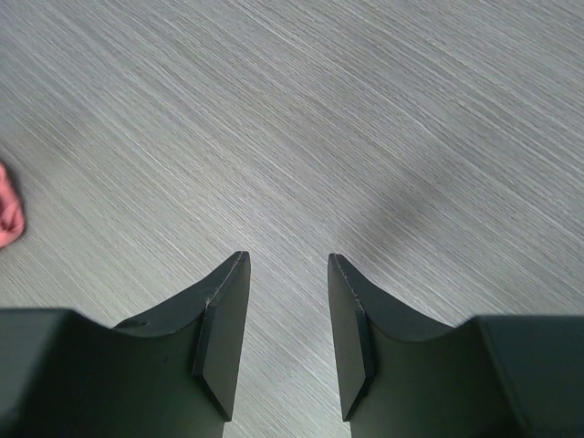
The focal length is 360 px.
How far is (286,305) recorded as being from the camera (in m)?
0.31

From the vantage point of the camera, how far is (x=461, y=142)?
0.900ft

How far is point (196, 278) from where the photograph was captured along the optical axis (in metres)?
0.33

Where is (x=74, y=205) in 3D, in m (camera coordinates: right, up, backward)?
(-0.225, 0.013, -0.363)

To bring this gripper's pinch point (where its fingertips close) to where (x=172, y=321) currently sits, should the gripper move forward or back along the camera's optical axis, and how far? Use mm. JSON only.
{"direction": "back", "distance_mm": 73}

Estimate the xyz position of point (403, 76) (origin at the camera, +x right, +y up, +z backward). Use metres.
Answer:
(0.088, 0.114, -0.284)

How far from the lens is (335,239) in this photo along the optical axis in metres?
0.30

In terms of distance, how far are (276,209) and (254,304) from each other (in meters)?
0.09

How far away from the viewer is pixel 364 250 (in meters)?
0.29

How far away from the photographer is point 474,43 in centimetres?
27.2

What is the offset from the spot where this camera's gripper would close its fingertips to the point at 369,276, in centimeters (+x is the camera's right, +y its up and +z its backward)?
(6.4, -2.9, -14.2)

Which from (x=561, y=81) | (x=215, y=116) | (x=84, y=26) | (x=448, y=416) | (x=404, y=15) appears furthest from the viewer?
(x=84, y=26)

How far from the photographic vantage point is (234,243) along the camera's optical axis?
0.32 metres

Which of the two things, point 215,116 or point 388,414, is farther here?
point 215,116

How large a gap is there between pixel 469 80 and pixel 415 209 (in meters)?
0.11

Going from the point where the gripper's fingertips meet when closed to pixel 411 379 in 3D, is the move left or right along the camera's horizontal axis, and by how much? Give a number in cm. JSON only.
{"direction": "right", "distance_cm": 2.1}

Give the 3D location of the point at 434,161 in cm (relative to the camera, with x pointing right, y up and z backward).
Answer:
(11.1, 4.5, -27.9)

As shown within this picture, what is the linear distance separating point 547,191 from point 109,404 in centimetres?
30.4

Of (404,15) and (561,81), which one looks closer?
(561,81)

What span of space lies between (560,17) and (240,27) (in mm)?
251

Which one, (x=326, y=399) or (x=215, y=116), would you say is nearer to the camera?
(x=326, y=399)

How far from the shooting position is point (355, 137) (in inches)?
11.57

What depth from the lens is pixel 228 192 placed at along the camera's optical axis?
0.32m

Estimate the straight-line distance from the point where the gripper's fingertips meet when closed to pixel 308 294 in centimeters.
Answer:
16.2

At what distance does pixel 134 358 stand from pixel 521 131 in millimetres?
301

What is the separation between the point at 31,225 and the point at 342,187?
1.089 feet

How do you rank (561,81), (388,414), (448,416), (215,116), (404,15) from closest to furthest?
(448,416)
(388,414)
(561,81)
(404,15)
(215,116)
